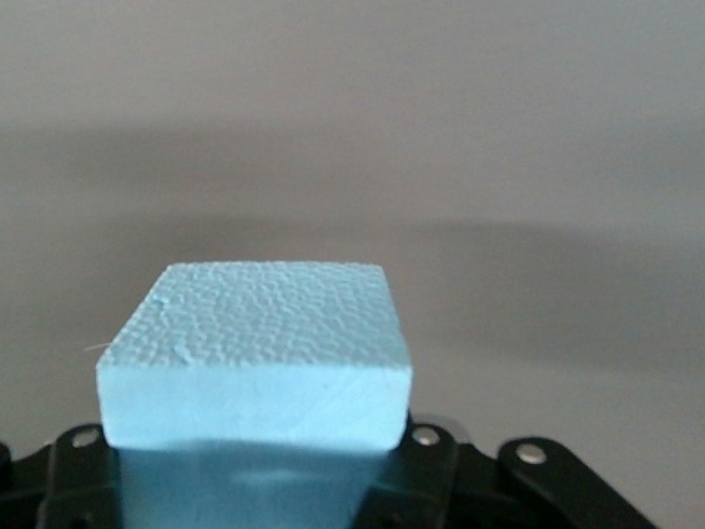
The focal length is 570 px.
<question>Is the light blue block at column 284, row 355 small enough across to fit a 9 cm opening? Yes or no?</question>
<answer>Yes.</answer>
